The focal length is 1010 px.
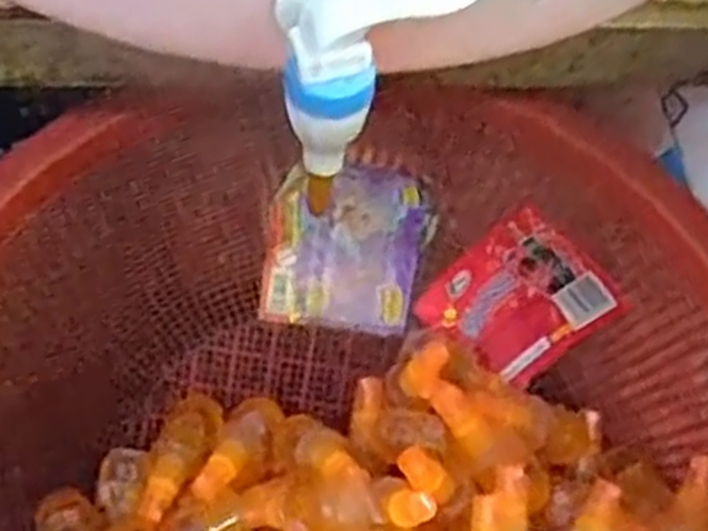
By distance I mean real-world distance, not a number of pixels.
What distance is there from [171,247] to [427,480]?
0.196m

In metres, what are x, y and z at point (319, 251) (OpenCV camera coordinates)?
(-0.020, -0.008, 0.607)

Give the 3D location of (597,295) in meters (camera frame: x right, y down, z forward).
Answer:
(0.131, 0.016, 0.549)

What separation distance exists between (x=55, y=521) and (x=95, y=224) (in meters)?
0.157

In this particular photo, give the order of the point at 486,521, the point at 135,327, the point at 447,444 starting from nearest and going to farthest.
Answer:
the point at 486,521
the point at 447,444
the point at 135,327

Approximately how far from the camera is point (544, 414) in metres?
0.548

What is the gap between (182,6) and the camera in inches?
13.06

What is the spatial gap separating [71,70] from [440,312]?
0.928 ft

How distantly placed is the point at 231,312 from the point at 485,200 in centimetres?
16.5

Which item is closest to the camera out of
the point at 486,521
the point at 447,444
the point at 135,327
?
the point at 486,521

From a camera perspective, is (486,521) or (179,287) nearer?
(486,521)

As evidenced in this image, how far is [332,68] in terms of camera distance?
268 millimetres

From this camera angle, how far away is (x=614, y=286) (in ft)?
1.780

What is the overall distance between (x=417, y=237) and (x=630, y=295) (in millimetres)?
127

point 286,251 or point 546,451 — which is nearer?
point 546,451

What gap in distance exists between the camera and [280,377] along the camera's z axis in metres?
0.613

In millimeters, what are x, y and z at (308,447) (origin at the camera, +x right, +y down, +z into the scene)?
(-24, 96, 535)

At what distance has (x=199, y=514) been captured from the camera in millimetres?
540

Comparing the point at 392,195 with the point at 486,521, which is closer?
the point at 486,521

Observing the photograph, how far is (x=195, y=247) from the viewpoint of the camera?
578 millimetres

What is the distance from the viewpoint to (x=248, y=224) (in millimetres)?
581

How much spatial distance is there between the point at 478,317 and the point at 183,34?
0.320 meters

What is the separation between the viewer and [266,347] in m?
0.610
